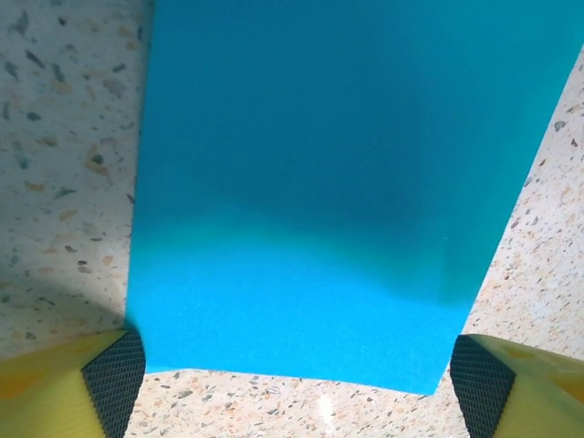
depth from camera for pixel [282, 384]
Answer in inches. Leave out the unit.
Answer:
4.9
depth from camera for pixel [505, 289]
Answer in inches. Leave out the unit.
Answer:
5.6
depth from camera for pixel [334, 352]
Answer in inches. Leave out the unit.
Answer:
4.8
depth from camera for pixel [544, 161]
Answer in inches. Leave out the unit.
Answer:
4.4
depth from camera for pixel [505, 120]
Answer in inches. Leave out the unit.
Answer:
3.7
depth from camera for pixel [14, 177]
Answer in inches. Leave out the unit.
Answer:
2.5
